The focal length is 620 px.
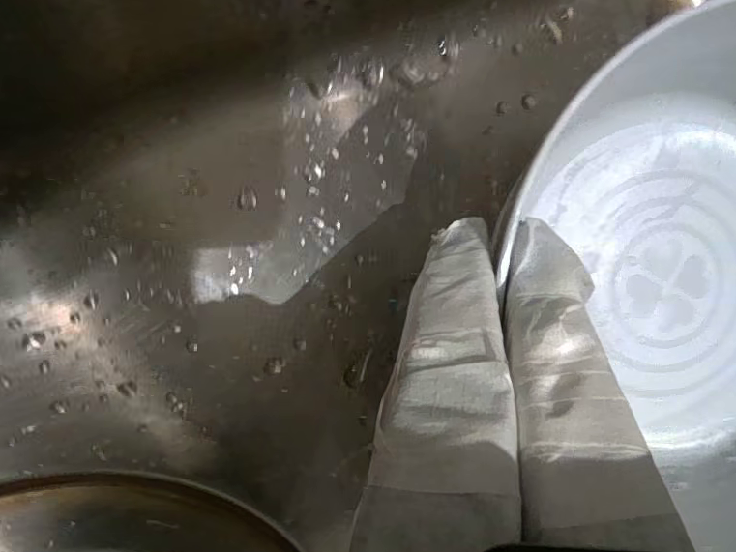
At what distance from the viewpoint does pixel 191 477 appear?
143 millimetres

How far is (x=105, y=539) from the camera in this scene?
0.135 meters

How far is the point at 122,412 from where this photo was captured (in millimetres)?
140

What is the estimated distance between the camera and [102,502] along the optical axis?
13.6 cm

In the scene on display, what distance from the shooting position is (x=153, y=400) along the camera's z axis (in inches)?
5.60

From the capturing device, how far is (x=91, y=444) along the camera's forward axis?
0.137 metres

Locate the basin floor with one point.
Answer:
(196, 221)

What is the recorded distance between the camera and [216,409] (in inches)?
5.79

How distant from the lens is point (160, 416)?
0.467 feet
